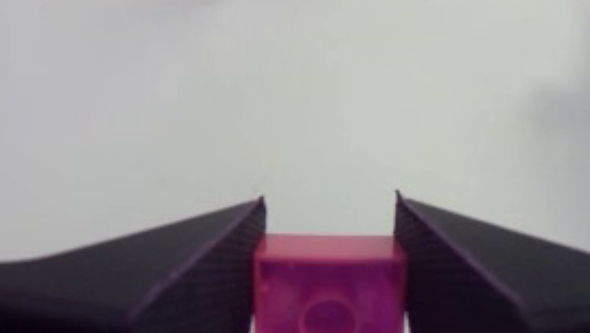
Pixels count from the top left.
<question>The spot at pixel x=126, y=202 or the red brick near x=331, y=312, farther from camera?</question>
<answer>The spot at pixel x=126, y=202.</answer>
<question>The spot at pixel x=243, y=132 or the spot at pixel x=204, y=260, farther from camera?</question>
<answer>The spot at pixel x=243, y=132.</answer>
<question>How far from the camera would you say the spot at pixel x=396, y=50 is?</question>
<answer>33.9 cm.</answer>
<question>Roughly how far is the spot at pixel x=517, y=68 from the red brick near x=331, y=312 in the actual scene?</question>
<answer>29.9 cm.</answer>
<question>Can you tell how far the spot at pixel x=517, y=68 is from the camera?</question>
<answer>33.1 cm.</answer>
